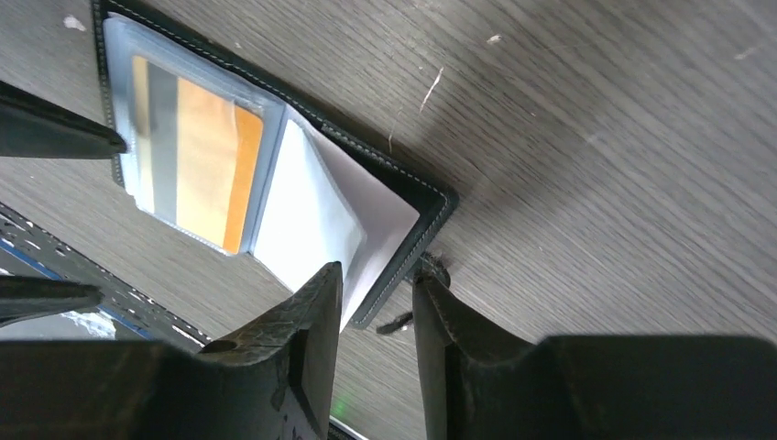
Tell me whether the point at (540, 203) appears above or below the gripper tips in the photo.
above

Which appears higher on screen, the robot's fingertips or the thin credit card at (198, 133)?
the thin credit card at (198, 133)

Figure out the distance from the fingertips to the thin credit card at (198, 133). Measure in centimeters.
9.0

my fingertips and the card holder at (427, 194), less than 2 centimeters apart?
nope

